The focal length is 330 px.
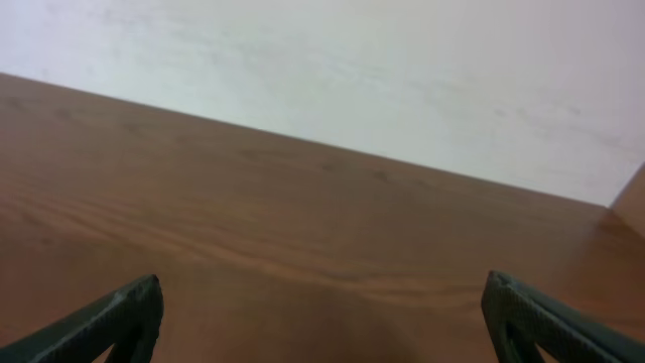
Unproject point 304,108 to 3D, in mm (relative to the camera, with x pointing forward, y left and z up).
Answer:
(574, 26, 126)

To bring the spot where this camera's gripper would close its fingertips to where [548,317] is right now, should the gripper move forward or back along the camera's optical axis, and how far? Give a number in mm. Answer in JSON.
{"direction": "back", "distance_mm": 26}

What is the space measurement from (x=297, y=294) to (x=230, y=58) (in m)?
0.42

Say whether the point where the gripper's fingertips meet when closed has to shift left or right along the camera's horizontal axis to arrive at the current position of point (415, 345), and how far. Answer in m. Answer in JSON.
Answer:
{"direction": "right", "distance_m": 0.085}

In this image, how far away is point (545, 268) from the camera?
0.42 meters

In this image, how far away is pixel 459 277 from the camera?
1.225 feet

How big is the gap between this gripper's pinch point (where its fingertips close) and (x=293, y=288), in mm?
232

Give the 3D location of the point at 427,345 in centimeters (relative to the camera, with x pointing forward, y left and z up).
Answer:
(28.9, -9.6, -14.7)

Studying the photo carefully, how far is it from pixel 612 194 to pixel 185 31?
2.600ft

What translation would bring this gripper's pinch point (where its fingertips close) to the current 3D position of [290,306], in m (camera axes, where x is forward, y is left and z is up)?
(0.203, 0.026, -0.080)

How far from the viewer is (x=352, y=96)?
55.3cm

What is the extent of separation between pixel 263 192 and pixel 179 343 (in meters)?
0.23

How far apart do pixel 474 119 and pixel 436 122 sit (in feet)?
0.20

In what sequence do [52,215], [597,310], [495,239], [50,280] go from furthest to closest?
1. [495,239]
2. [597,310]
3. [52,215]
4. [50,280]

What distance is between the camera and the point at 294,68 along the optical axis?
544mm

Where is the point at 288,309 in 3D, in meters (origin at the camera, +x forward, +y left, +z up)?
(0.294, 0.028, -0.116)

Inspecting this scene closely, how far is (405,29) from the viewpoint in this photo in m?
0.49

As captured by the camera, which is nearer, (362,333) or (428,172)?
(362,333)

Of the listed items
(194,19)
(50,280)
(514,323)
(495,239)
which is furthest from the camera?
(194,19)

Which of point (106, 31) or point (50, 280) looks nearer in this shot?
point (50, 280)

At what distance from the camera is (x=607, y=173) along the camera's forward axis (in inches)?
22.04

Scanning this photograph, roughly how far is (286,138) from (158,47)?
10.52 inches

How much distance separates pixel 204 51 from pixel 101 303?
554 mm

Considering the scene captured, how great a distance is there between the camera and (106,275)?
286 mm

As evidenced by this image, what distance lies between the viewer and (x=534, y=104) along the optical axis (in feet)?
1.71

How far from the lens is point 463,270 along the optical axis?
38.5 centimetres

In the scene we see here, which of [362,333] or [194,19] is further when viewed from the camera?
[194,19]
